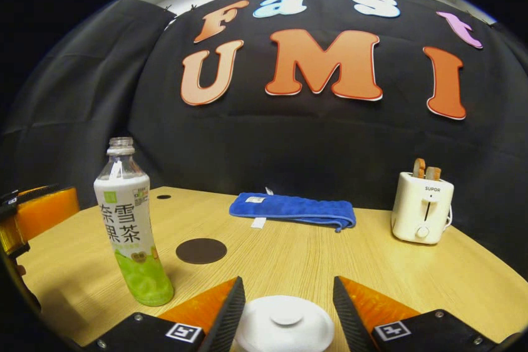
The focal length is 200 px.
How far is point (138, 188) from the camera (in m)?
0.13
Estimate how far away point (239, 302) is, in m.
0.12
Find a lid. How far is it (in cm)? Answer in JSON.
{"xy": [285, 329], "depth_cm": 10.4}
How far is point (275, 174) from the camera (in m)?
0.65
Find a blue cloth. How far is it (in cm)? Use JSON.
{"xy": [255, 205], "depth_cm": 53.5}
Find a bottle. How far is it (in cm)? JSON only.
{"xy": [121, 185], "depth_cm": 11.7}
